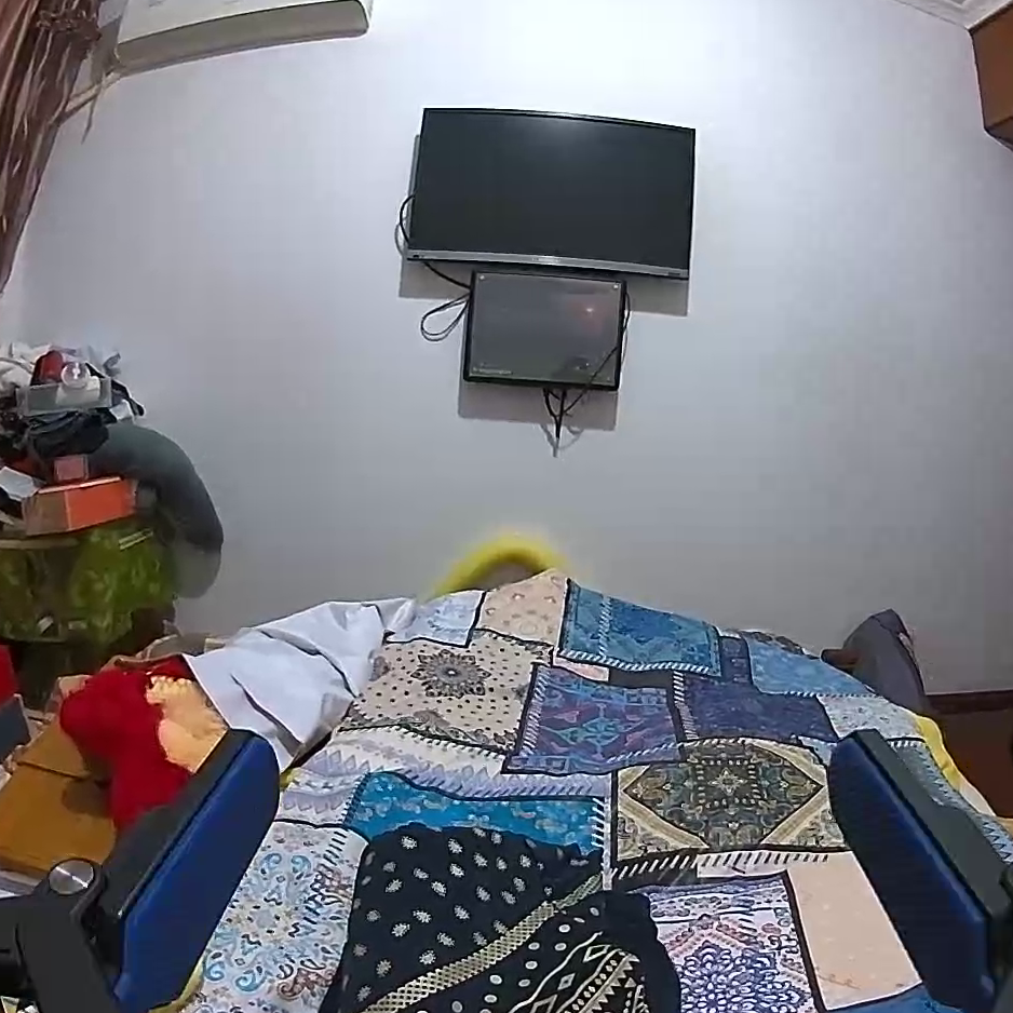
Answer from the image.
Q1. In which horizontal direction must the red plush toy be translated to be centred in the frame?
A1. right

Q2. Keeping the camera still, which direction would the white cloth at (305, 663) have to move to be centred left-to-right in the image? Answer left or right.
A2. right

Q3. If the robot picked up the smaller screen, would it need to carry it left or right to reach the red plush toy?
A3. left

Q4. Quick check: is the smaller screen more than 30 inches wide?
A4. Nope.

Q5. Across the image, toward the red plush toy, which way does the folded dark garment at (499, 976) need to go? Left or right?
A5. left

